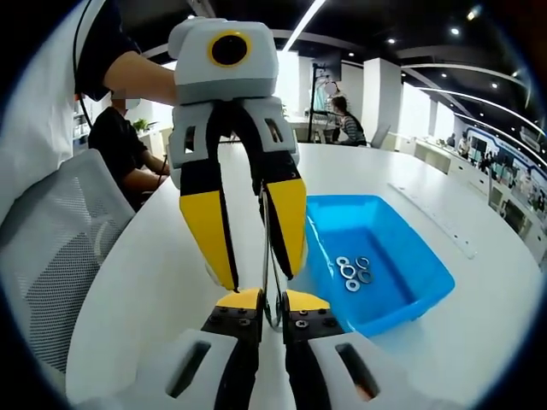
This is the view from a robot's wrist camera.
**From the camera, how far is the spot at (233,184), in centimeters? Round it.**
Roughly 37 centimeters.

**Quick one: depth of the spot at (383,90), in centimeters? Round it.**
Around 280 centimeters.

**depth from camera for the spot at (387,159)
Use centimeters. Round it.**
I'd estimate 64 centimeters.

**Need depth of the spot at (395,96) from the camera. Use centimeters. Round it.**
Depth: 285 centimeters.

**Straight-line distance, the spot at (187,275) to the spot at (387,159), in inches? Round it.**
The distance is about 31 inches.

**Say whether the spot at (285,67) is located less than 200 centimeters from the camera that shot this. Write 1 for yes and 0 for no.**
0

